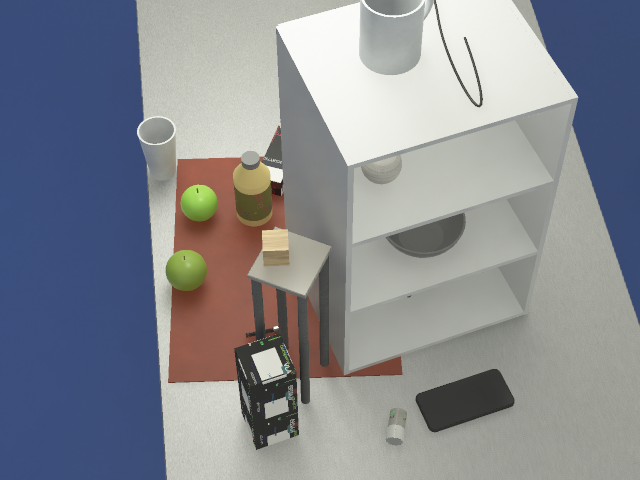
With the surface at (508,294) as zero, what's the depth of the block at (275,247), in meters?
-0.35
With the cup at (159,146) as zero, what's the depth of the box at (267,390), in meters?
-0.35
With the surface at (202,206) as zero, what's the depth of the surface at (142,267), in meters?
0.79
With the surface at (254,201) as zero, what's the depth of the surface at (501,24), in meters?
-0.38
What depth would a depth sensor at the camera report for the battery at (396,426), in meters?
1.86
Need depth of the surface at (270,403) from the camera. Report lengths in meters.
1.77
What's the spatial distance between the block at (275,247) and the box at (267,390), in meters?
0.21
